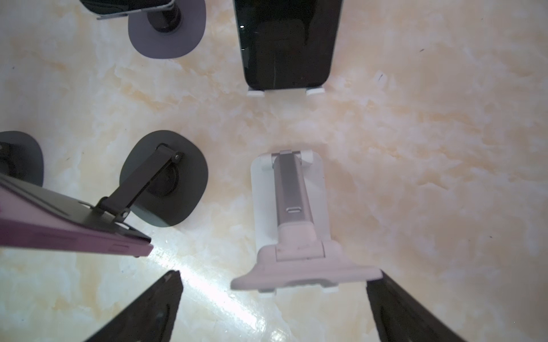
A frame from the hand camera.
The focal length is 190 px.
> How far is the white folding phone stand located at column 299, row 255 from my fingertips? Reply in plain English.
Distance from the fingertips to the white folding phone stand located at column 299, row 255: 2 cm.
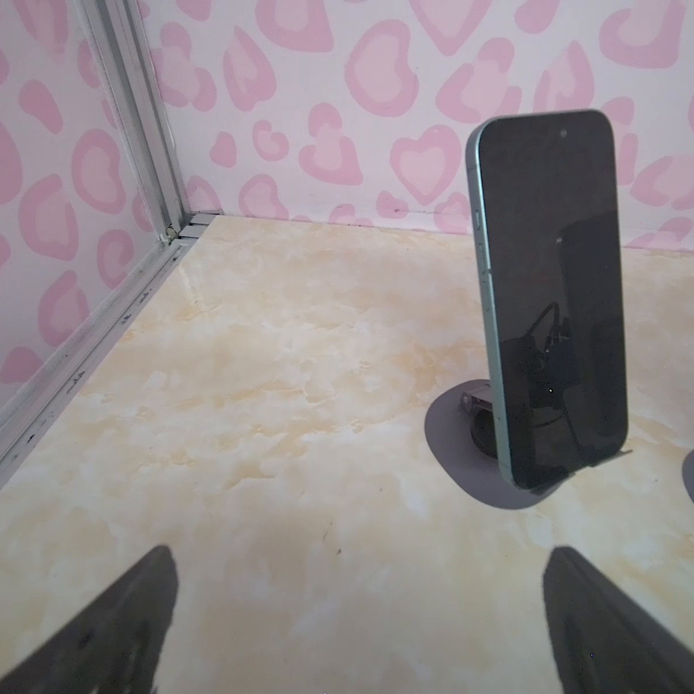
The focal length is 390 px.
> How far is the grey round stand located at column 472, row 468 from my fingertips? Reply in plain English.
Distance from the fingertips to the grey round stand located at column 472, row 468: 15 cm.
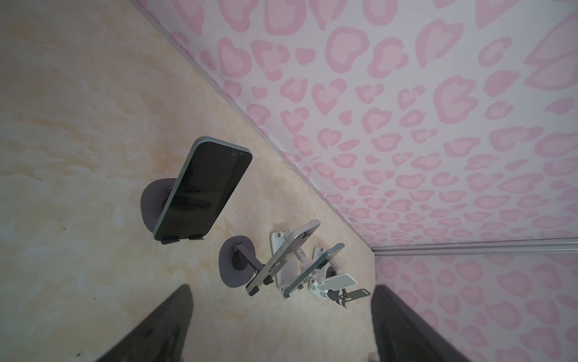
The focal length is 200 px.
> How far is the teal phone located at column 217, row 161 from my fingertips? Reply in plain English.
Distance from the fingertips to the teal phone located at column 217, row 161: 16 cm.
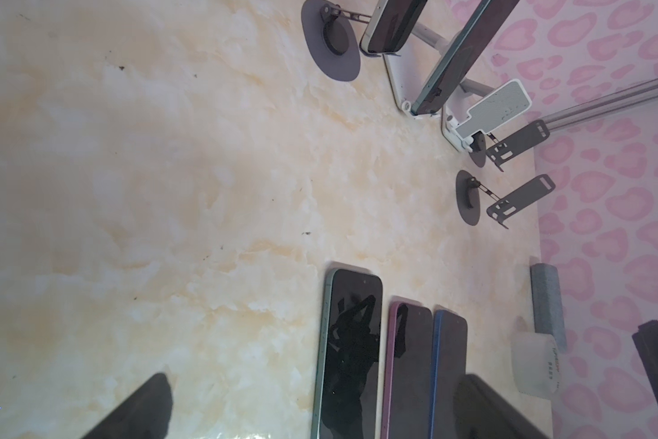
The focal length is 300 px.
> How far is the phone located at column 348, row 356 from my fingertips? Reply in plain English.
Distance from the fingertips to the phone located at column 348, row 356: 18 cm.
